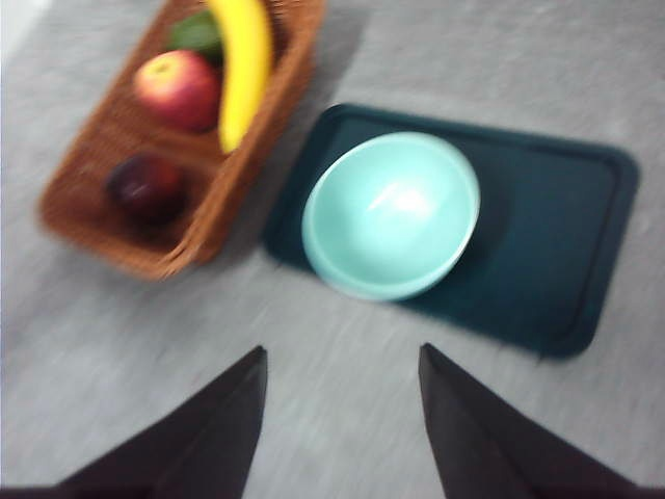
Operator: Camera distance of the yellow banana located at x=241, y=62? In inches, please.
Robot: Approx. 16.4 in
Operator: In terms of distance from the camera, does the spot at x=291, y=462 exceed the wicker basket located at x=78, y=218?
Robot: No
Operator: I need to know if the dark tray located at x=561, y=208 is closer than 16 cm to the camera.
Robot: No
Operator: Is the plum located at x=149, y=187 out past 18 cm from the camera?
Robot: Yes
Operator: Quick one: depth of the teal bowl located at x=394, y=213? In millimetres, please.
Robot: Approx. 381 mm
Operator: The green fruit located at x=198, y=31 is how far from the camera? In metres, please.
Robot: Approx. 0.454 m
